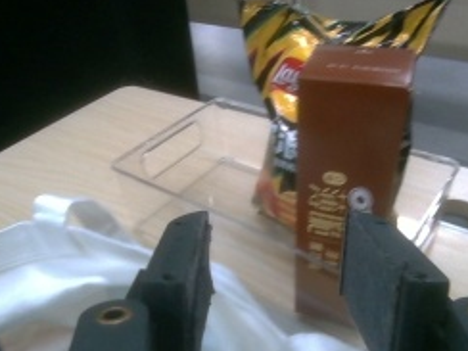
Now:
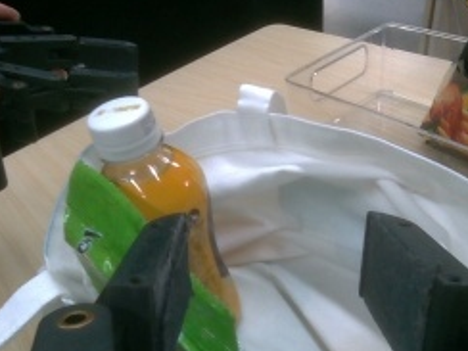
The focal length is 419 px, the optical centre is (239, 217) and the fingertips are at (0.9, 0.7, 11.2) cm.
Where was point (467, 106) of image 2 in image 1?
[276, 190]
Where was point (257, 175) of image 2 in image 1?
[61, 291]
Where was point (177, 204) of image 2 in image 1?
out of view
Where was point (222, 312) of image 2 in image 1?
out of view
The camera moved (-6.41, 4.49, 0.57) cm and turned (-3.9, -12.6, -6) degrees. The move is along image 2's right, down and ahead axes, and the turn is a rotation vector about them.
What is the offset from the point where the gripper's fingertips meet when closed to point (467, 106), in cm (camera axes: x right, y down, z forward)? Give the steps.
Match in image 1: (276, 190)
Lens distortion: small
Without the rotation = (276, 190) rotated by (3.9, 12.6, 6) degrees = (377, 168)
Shift in x = 377 - 467 = -90 px
Pixels from centre = 377 - 239 = 138 px
Depth = (focal length × move right - pixels from centre × move ahead) / shift = (419 × (-6.41) - 138 × 0.57) / (-90) = (-2685.79 - 78.66) / (-90) = -2764.45 / (-90) = 30.7 cm
Right of the camera ≈ 16.8 cm
Down from the camera ≈ -8.3 cm
From the fingertips = (right, down, depth) - fingertips = (16.8, -8.3, 30.7) - (0.9, 0.7, 11.2) = (15.9, -9.0, 19.5) cm
Between the fingers? no
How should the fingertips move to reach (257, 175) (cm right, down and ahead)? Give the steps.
Match in image 1: (61, 291)
Lens distortion: small
Without the rotation = (61, 291) rotated by (3.9, 12.6, 6) degrees = (158, 245)
Shift in x = 158 - 257 = -99 px
Pixels from centre = 158 - 239 = -81 px
Depth = (focal length × move right - pixels from centre × move ahead) / shift = (419 × (-6.41) - (-81) × 0.57) / (-99) = (-2685.79 - (-46.17)) / (-99) = -2639.62 / (-99) = 26.7 cm
Right of the camera = (x - centre x) × depth / focal length = (257 - 239) × 26.7 / 419 = 1.1 cm
Down from the camera = (y - centre y) × depth / focal length = (175 - 217) × 26.7 / 419 = -2.7 cm
From the fingertips = (right, down, depth) - fingertips = (1.1, -2.7, 26.7) - (0.9, 0.7, 11.2) = (0.2, -3.4, 15.5) cm
Between the fingers? no
